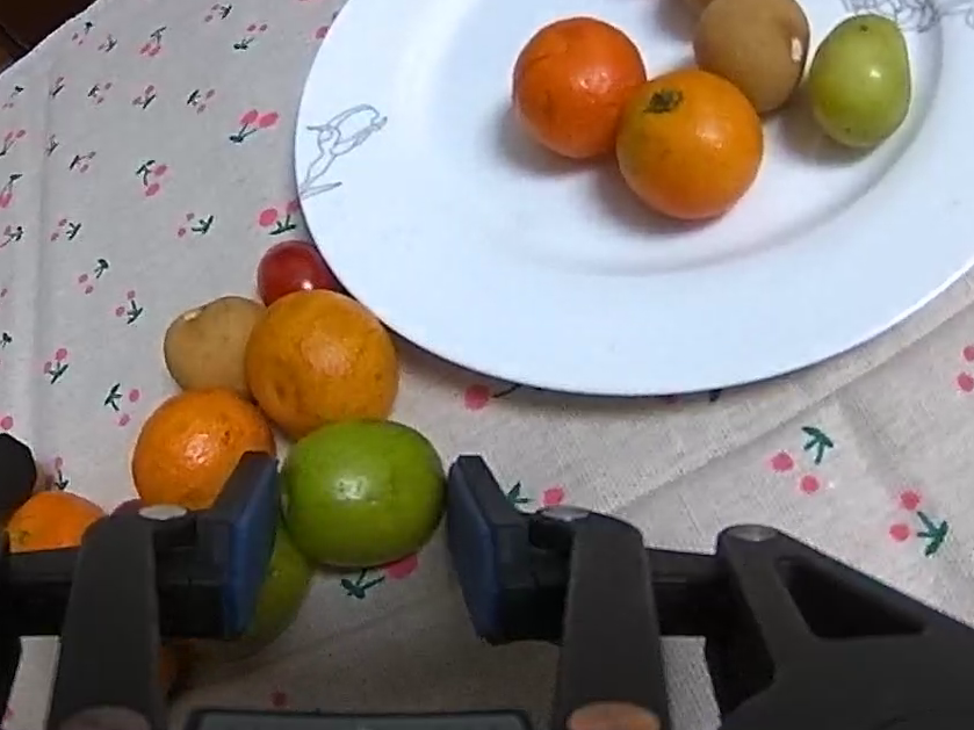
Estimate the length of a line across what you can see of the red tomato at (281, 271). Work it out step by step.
True span ≈ 1.7 cm
Edge pixels: (256, 277), (325, 263)
Apparent span = sqrt((325 - 256)^2 + (277 - 263)^2) = 70 px
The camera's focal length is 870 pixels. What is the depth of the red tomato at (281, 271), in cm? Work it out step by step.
Distance = focal length * true span / apparent span = 870 * 1.7 / 70 = 21.1 cm
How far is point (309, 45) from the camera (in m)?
0.289
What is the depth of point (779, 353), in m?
0.144
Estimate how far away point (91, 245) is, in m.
0.287
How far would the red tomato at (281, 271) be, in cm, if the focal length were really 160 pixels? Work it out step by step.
Distance = focal length * true span / apparent span = 160 * 1.7 / 70 = 3.9 cm
